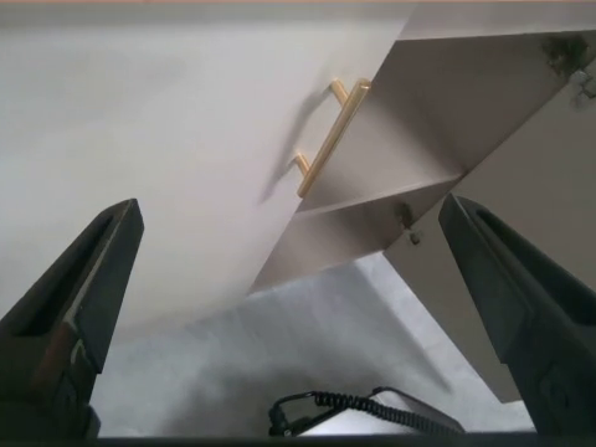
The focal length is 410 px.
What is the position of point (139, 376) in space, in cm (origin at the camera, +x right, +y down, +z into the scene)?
(-32.7, 31.7, 80.2)

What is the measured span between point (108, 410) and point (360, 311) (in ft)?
2.056

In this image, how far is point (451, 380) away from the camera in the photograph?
3.444 feet

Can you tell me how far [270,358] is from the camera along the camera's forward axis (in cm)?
91.7

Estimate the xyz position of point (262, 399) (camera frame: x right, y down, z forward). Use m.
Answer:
(-0.078, 0.383, 0.868)

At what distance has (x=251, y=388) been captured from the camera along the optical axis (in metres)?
0.871

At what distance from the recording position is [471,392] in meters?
1.049

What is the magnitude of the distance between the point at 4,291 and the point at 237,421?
1.976ft

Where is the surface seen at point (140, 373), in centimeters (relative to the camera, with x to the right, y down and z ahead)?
(-32.6, 31.0, 80.6)

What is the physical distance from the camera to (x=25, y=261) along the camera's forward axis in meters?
0.334

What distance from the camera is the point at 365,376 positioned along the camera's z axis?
3.200 feet

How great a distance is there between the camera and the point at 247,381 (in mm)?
874

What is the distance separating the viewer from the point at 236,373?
2.874ft

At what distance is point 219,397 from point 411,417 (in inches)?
15.32

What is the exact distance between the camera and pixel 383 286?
3.653 feet
